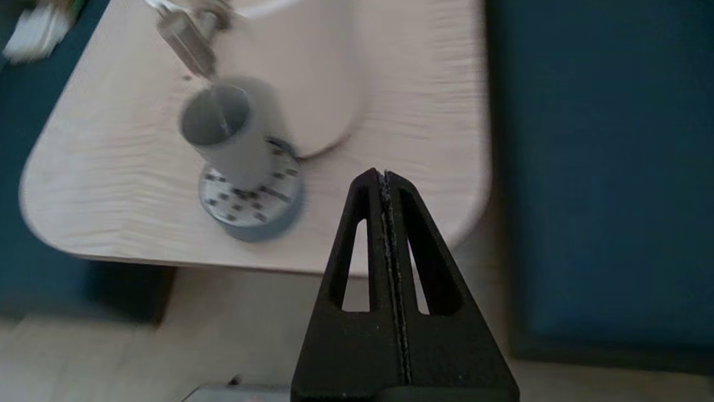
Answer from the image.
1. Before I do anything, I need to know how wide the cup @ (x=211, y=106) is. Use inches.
2.7 in or so.
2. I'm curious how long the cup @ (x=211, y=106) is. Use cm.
11.8 cm.
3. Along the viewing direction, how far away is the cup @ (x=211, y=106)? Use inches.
Depth: 17.1 in.
